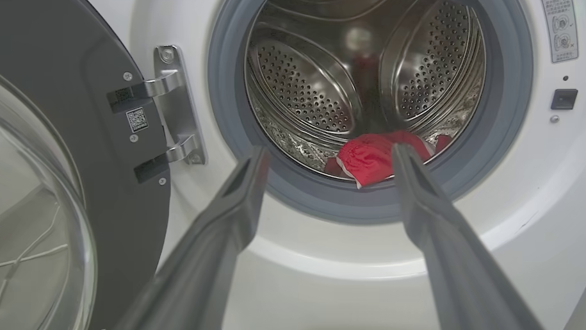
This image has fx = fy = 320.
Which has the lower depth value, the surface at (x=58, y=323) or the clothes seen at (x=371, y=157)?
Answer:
the surface at (x=58, y=323)
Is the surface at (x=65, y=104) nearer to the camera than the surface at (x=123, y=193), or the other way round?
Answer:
the surface at (x=65, y=104)
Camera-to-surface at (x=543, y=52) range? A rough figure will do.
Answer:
27 centimeters
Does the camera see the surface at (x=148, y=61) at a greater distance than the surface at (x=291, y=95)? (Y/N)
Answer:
N
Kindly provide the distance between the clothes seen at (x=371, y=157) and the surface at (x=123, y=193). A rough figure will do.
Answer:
32 centimeters
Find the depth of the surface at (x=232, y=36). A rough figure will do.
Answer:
32 centimeters
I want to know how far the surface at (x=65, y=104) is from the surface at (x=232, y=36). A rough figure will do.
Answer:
15 centimeters
